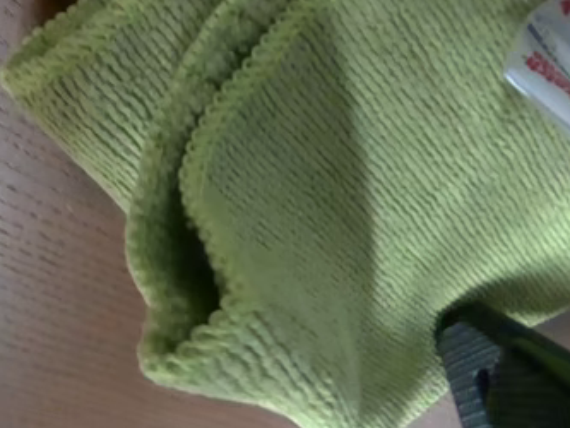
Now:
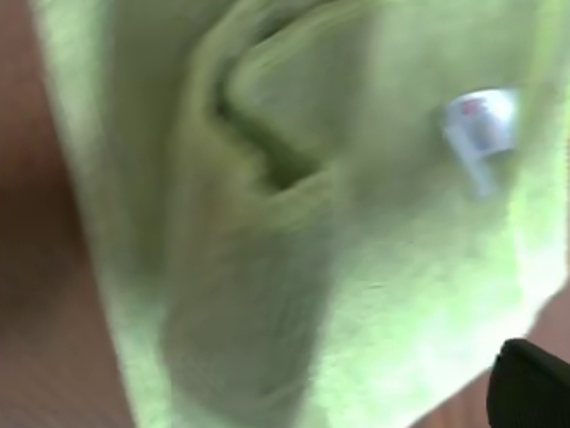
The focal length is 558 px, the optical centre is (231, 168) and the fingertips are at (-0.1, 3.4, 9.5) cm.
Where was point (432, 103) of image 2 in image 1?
[485, 45]
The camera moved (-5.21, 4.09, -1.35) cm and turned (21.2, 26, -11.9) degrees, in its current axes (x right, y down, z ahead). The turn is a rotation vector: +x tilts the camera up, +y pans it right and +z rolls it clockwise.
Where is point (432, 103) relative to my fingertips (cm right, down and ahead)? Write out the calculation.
In image 1: (485, 45)
Lens distortion: small
Without the rotation = (485, 45) rotated by (-21.2, -26, 11.9) degrees = (212, 283)
Parallax in x = 212 − 432 = -220 px
Pixels from centre = 212 − 231 = -19 px
Depth = (focal length × move right − pixels from centre × move ahead) / parallax = (558 × (-5.21) − (-19) × (-1.35)) / (-220) = (-2907.18 − 25.65) / (-220) = -2932.83 / (-220) = 13.3 cm
Right of the camera = (x − centre x) × depth / focal length = (432 − 231) × 13.3 / 558 = 4.8 cm
Down from the camera = (y − centre y) × depth / focal length = (103 − 168) × 13.3 / 558 = -1.5 cm
From the fingertips = (right, down, depth) − fingertips = (4.8, -1.5, 13.3) − (-0.1, 3.4, 9.5) = (4.9, -4.9, 3.8) cm
Between the fingers? no
